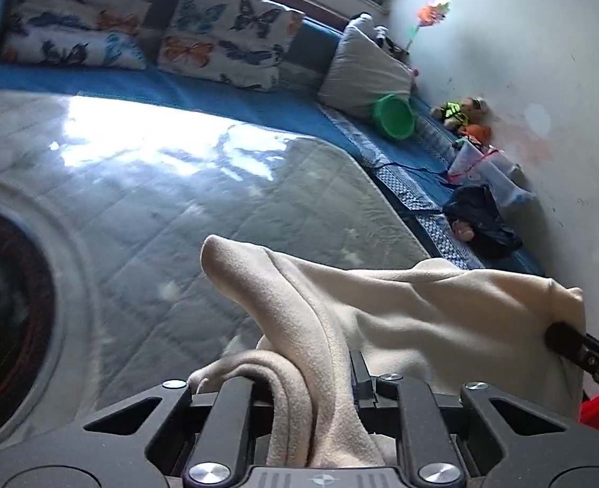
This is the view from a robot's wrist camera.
direct distance the spot at (156, 114)–the spot at (217, 40) (metres) = 1.29
nearer of the spot at (358, 5) and the spot at (588, 325) = spot at (588, 325)
closest between the spot at (299, 38) and the spot at (47, 77) = spot at (47, 77)
viewer distance to the spot at (217, 40) (metres) = 1.56
the spot at (156, 114) or the spot at (99, 148) in front = spot at (99, 148)
